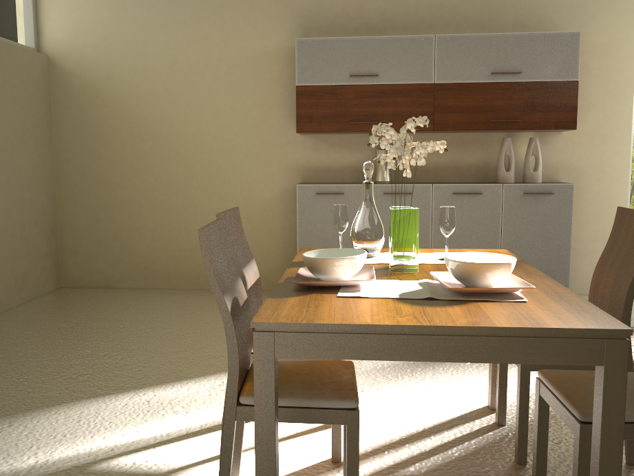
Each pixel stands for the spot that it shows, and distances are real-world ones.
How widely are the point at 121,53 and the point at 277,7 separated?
4.94ft

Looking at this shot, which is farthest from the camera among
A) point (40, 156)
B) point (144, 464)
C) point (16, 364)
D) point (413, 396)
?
point (40, 156)

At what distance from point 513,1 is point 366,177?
3.44 metres

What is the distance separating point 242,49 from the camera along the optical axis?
18.0ft

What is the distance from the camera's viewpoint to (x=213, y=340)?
4.18 m

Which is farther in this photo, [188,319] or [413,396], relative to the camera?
[188,319]

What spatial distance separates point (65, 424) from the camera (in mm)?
2854

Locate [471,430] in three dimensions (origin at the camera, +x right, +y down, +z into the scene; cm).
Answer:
(71, 88, 281)

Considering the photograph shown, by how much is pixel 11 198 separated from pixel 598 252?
5100 millimetres

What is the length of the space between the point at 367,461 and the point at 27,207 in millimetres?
4073

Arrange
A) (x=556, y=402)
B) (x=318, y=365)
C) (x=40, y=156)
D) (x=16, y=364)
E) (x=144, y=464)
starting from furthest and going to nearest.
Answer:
(x=40, y=156)
(x=16, y=364)
(x=144, y=464)
(x=318, y=365)
(x=556, y=402)

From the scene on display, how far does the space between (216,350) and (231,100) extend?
101 inches

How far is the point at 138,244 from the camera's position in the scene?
19.0 feet

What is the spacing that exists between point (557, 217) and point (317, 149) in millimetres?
2144

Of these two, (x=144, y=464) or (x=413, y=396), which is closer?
(x=144, y=464)

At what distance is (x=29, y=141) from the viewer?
17.5 feet

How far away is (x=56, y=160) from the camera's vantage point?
5.75 metres

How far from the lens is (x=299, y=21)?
5.42 meters

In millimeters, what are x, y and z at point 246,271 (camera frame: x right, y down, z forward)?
(-302, 143, 2594)

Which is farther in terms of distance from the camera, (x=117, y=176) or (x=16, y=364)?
(x=117, y=176)

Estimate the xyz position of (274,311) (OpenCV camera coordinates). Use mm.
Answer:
(-125, 214, 1790)

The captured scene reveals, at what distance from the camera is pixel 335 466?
2.47 meters

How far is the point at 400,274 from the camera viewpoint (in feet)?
7.71
